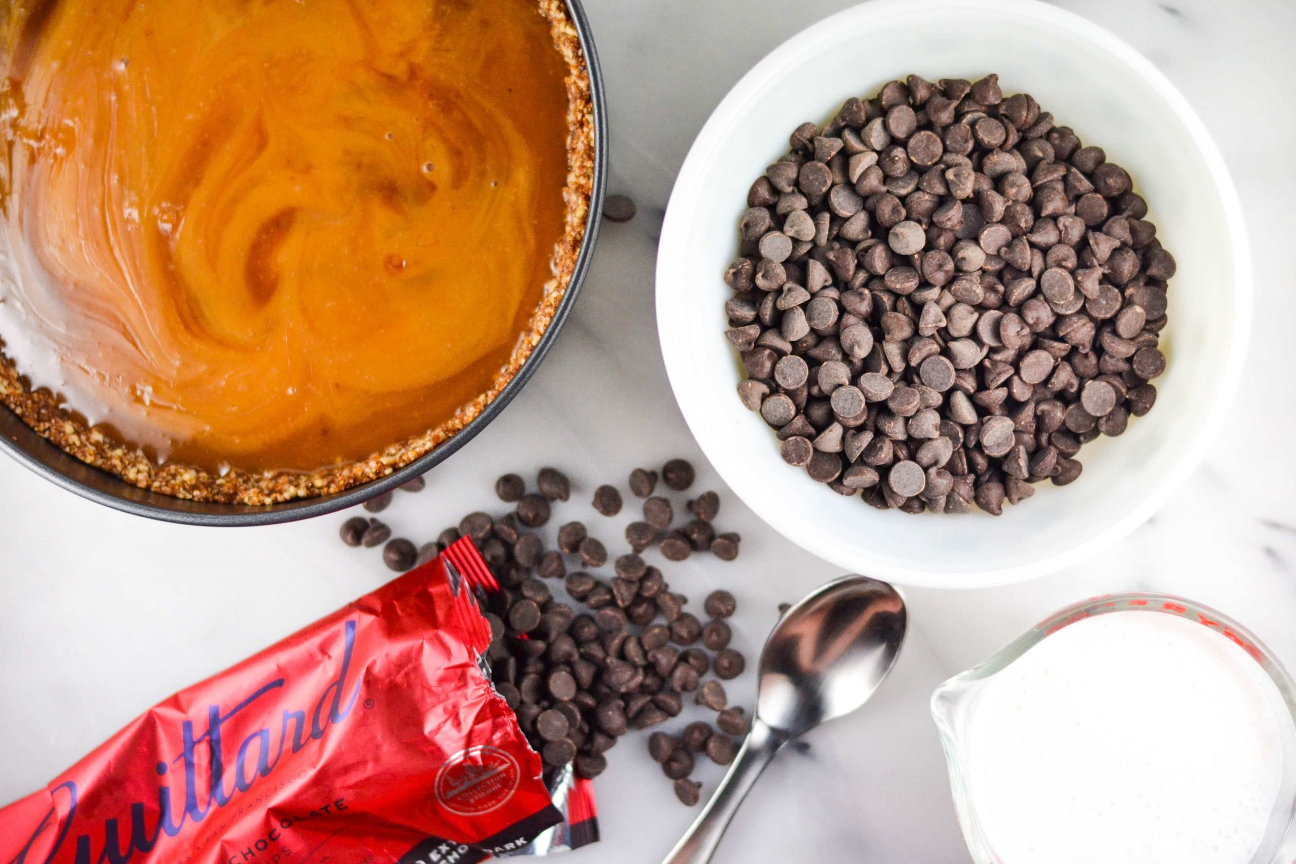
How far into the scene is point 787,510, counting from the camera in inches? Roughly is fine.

14

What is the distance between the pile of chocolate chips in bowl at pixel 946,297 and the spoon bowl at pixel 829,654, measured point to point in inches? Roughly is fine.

5

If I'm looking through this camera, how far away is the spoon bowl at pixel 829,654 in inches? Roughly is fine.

15

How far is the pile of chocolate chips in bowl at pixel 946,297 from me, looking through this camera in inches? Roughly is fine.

14

